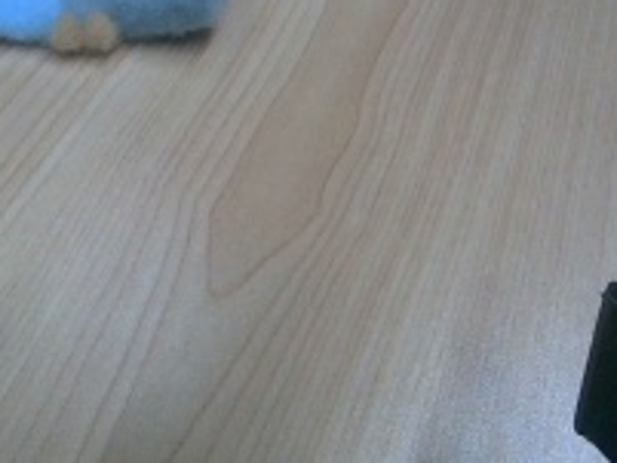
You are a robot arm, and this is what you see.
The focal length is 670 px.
### Can you tell me which is farther away, the spot at pixel (369, 213) or the spot at pixel (379, 412)? Tell me briefly.
Probably the spot at pixel (369, 213).

### What's the camera depth reading for the spot at pixel (194, 458)? In cm, please. Round it. Tell me briefly.
I'd say 12 centimeters.

### What's the 3D distance the spot at pixel (379, 412) to the spot at pixel (305, 243)? In cm, please. Round it. Tell me briefly.
approx 4 centimeters

